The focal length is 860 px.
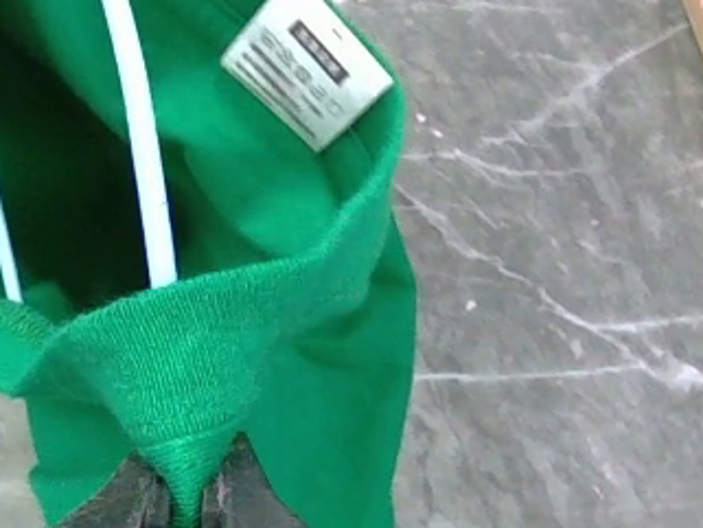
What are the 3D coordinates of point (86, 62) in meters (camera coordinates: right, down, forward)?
(-0.063, -0.048, 0.203)

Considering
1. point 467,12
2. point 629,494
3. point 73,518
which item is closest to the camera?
point 73,518

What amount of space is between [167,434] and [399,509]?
0.942 ft

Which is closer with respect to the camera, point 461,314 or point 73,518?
point 73,518

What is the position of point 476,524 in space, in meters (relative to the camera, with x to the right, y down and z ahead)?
(0.056, 0.118, 0.393)

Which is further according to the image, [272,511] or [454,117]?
[454,117]

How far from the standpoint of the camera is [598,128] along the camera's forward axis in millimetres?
449

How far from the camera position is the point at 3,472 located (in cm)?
35.3

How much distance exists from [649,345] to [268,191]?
28.1 centimetres

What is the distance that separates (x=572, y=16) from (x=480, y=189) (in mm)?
105

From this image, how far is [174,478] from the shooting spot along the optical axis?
0.113 meters

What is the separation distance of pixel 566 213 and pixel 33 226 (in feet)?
0.895

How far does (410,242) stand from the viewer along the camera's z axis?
41.5 cm

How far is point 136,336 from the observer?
11.7 cm

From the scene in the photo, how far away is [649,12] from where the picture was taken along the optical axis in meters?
0.469

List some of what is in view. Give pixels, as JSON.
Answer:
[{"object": "hanger", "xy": [121, 36]}, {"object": "t-shirt", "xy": [340, 288]}]

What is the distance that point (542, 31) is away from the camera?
0.454 meters

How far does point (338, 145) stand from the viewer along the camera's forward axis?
7.77 inches
